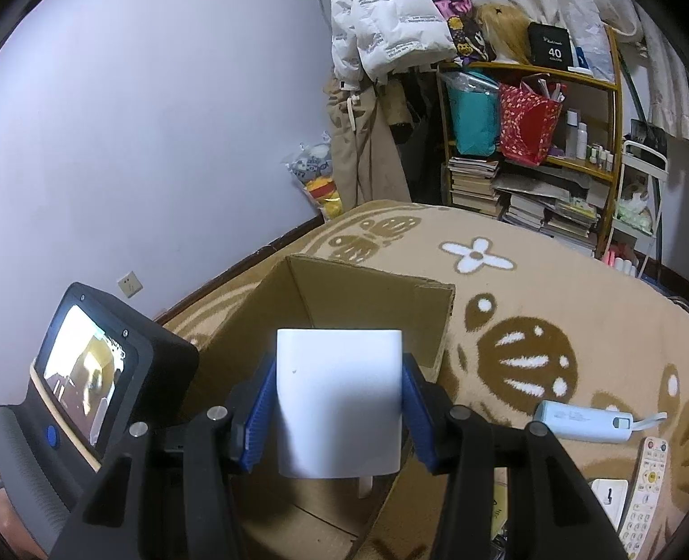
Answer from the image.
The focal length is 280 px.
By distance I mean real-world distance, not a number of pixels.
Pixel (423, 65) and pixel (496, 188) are 0.525 meters apart.
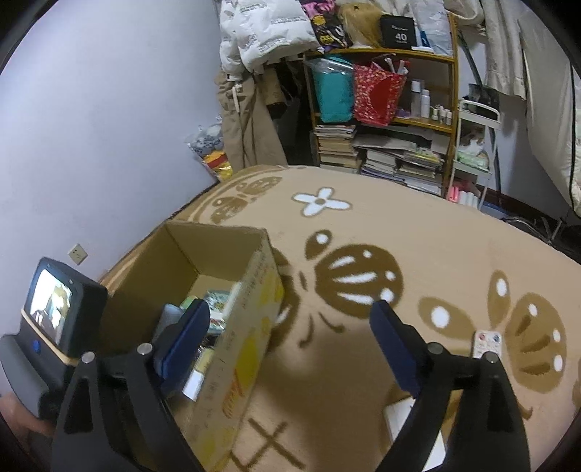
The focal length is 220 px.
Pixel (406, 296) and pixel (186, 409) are 0.291 meters apart.
